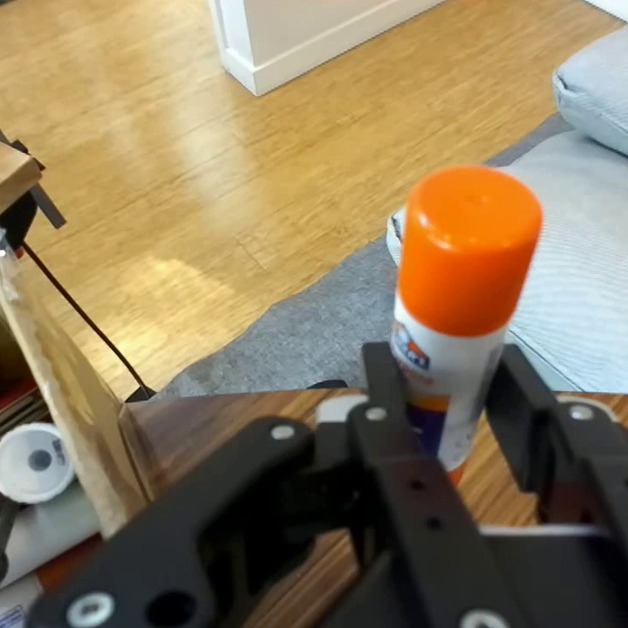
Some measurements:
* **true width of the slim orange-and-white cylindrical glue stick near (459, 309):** 26 mm
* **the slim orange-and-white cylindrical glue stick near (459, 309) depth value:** 132 mm
